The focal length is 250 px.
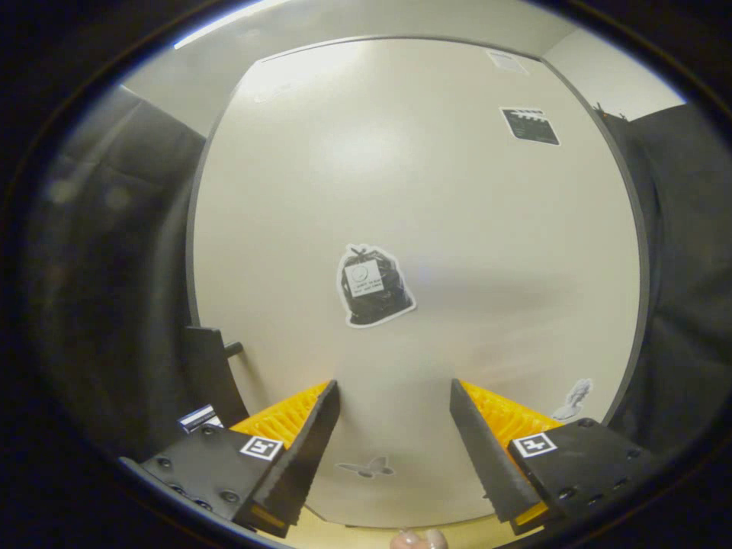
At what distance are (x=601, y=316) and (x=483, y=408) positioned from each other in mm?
125

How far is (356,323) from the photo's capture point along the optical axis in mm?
147

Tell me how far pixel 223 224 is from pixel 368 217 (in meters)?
0.11

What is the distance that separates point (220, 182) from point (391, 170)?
140 mm

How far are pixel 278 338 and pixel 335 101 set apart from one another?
217 millimetres

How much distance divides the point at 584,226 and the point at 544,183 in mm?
48

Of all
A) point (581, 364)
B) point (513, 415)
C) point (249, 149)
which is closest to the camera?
point (513, 415)

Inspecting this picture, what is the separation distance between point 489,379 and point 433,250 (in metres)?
0.10

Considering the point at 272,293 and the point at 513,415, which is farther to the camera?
the point at 272,293

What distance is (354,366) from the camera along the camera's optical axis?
146 mm

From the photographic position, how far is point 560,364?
0.408 ft

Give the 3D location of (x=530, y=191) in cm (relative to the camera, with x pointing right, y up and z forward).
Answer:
(11.0, 6.8, 13.5)

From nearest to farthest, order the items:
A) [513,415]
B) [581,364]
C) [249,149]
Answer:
1. [513,415]
2. [581,364]
3. [249,149]

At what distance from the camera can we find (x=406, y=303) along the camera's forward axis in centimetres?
14.3

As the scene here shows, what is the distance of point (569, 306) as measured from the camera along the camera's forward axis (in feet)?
0.42

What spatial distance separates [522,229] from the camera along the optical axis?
0.444ft

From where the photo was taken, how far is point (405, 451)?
13.7 centimetres

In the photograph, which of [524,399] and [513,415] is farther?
[524,399]

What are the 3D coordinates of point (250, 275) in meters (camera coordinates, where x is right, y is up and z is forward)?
(-0.079, 0.000, 0.159)

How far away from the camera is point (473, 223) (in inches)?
5.52

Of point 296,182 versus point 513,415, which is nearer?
point 513,415

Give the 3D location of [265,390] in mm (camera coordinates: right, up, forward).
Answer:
(-76, -94, 154)

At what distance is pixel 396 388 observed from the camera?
14.1 cm
